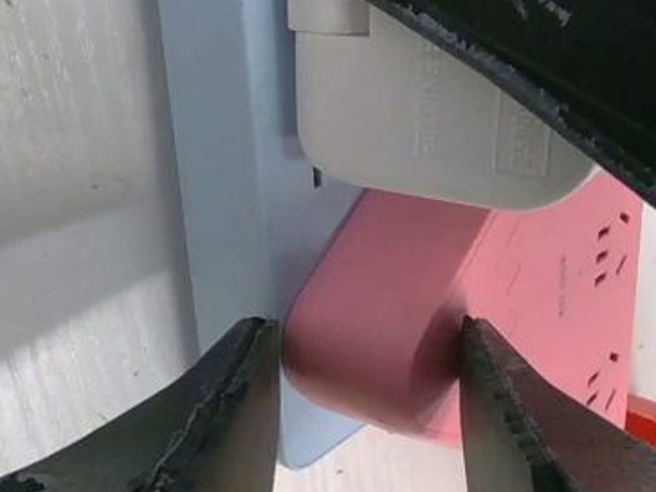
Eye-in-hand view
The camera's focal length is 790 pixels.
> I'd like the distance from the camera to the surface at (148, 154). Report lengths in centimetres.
About 17 centimetres.
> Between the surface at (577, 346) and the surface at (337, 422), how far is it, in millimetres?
Best guess: 65 millimetres.
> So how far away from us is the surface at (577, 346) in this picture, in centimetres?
Somewhere near 20 centimetres.
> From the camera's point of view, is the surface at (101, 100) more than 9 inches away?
No.
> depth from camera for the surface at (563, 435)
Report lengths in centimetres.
Approximately 9 centimetres.
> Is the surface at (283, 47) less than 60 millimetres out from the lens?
No.
